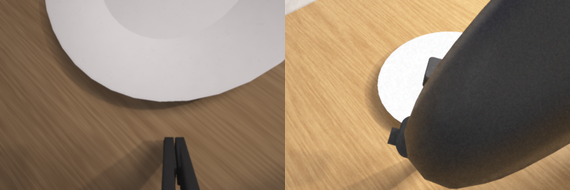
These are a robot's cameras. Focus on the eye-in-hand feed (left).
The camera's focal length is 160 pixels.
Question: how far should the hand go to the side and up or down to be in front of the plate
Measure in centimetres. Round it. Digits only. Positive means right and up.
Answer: (+1, +9)

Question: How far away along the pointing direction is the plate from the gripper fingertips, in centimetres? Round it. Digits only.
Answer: 5

